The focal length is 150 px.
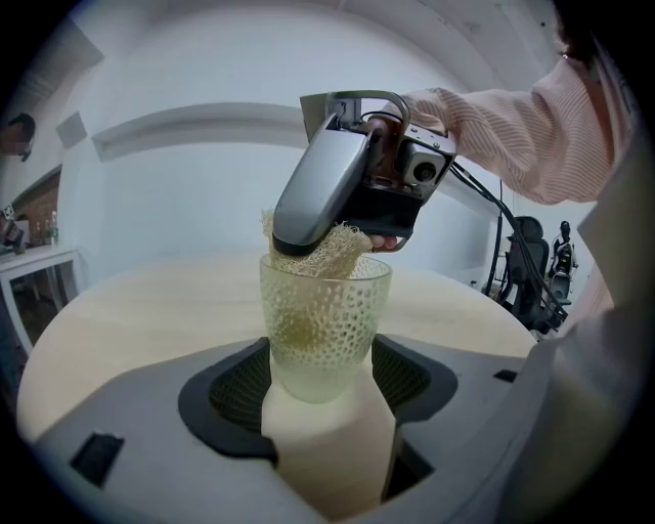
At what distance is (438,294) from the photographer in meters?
0.383

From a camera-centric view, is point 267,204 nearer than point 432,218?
Yes

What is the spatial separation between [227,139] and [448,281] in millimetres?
1275

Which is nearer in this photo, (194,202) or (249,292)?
(249,292)

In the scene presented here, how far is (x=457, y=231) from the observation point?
1.312 meters

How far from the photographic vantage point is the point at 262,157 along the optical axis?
2.368 ft

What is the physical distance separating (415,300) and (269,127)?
3.517ft

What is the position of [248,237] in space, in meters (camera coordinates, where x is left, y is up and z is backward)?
(0.432, 0.124, -0.790)

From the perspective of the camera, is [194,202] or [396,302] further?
[194,202]

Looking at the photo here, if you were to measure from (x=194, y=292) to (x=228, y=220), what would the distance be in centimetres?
64.2

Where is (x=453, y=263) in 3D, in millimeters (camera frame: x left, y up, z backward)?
(-1362, -34, -1382)

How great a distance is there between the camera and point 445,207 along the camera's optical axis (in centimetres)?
118.9

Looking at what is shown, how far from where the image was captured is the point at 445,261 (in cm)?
132.5

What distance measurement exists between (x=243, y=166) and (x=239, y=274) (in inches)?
27.32

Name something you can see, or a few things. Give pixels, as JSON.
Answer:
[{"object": "pale yellow mesh sponge", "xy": [343, 249]}]

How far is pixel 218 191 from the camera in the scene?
2.268 ft

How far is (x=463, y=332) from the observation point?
0.701 feet

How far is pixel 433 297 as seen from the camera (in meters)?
0.359
